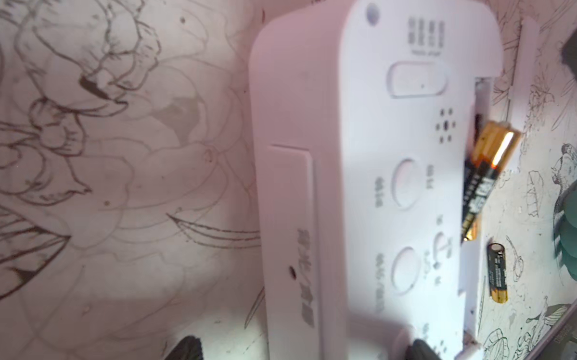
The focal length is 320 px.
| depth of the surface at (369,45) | 6.9 cm |
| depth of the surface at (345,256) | 7.4 cm |
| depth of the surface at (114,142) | 8.7 cm |
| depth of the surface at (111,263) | 9.1 cm |
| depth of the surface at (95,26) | 8.1 cm |
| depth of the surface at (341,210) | 7.2 cm |
